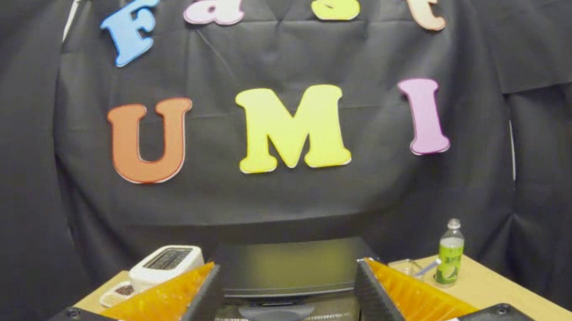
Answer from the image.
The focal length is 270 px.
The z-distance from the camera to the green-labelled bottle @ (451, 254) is 50.0 centimeters.
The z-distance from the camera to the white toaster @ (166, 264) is 54.2 centimeters.
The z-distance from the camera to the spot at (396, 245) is 83.5 centimeters.
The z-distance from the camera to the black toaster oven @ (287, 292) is 36.7 centimeters.
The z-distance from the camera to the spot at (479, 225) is 84.0 centimeters.
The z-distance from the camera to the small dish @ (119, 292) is 54.8 centimeters.
